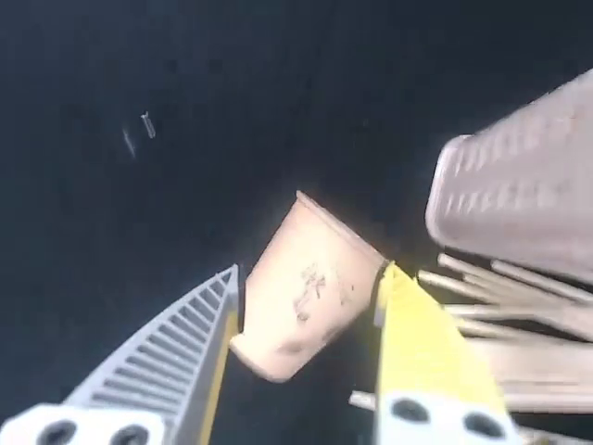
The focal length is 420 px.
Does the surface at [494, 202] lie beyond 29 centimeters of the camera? no
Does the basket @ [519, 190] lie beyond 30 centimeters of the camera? no
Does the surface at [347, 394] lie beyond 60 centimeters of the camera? no
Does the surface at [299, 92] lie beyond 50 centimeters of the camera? no
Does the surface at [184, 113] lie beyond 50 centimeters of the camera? no
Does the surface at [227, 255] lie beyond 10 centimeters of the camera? yes
